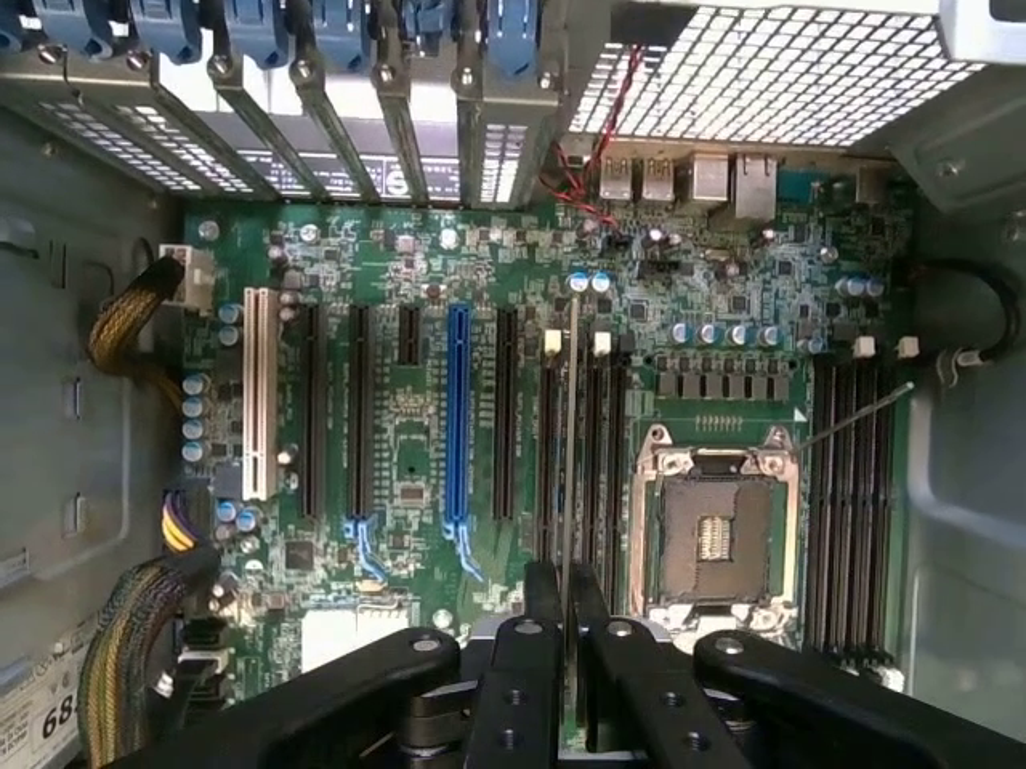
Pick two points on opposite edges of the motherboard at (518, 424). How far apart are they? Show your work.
True size ~ 27.4 cm
Edge pixels: (184, 454), (814, 398)
Size in pixels = sqrt((814 - 184)**2 + (454 - 398)**2) = 632 px
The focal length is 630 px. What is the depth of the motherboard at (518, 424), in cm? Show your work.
Depth = focal length * true size / size in pixels = 630 * 27.4 / 632 = 27.3 cm
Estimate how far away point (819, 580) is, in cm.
28.7
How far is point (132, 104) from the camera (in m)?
0.167
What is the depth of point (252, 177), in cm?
23.5
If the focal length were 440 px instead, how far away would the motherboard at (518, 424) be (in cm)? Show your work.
Depth = focal length * true size / size in pixels = 440 * 27.4 / 632 = 19.1 cm
